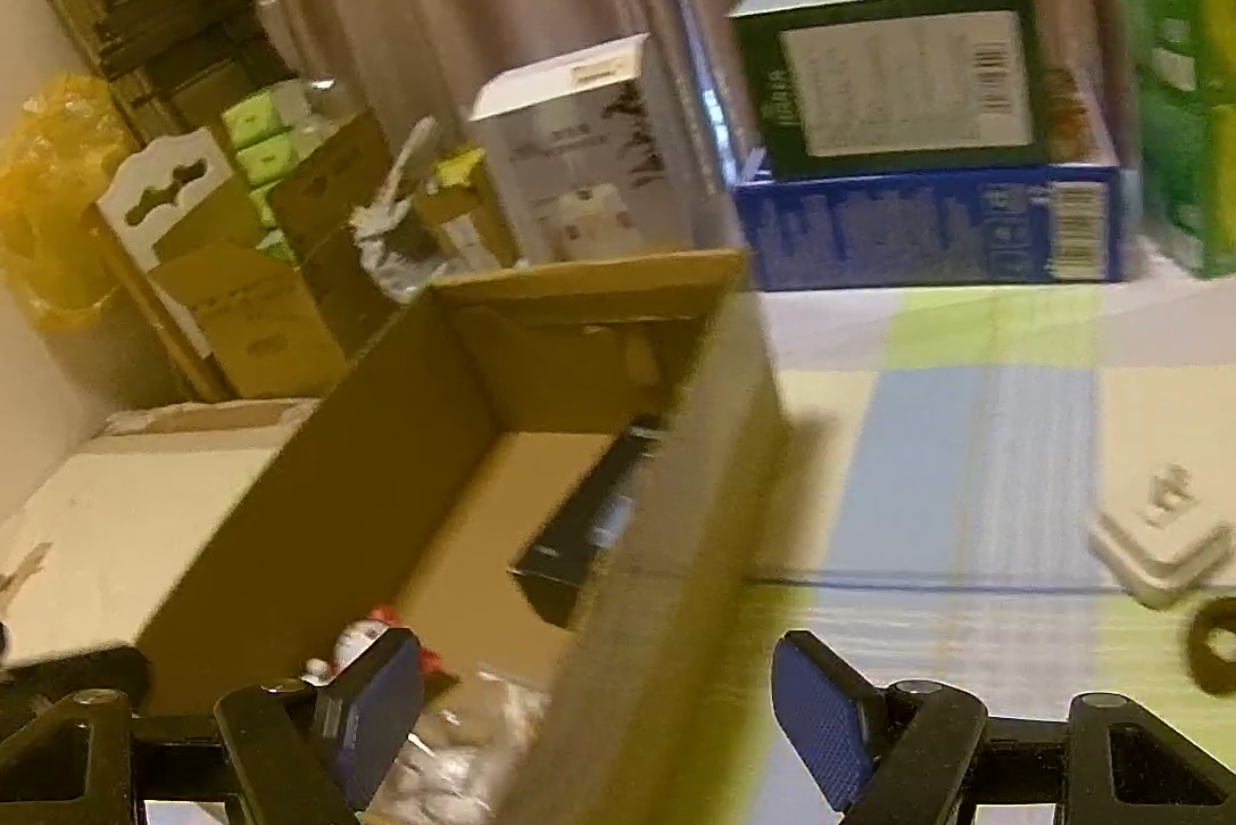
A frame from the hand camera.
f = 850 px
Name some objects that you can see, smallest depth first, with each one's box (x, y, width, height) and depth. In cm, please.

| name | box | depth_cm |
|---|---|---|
| white plastic charger | [1089, 464, 146, 146] | 32.3 |
| black box | [512, 416, 150, 211] | 41.0 |
| blue box | [735, 115, 392, 176] | 49.3 |
| white box | [470, 34, 230, 228] | 60.9 |
| open cardboard box | [119, 115, 274, 282] | 124.9 |
| green box | [223, 89, 62, 61] | 135.2 |
| green box | [235, 130, 69, 59] | 139.8 |

